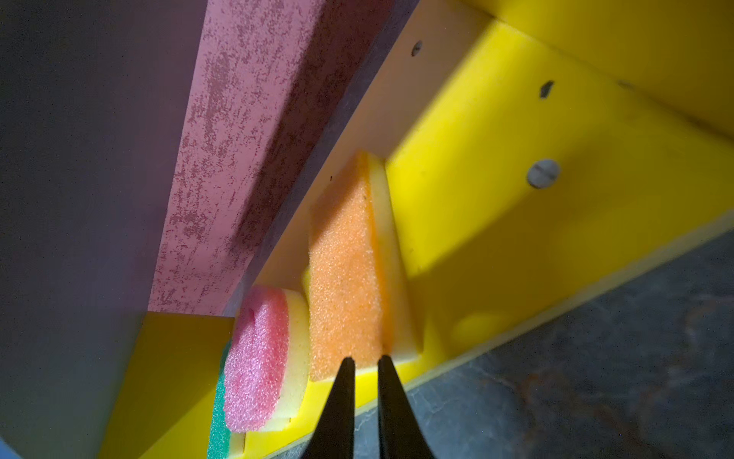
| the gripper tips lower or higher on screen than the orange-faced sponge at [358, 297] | lower |
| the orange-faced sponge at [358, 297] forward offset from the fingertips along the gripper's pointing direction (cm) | 3.7 |
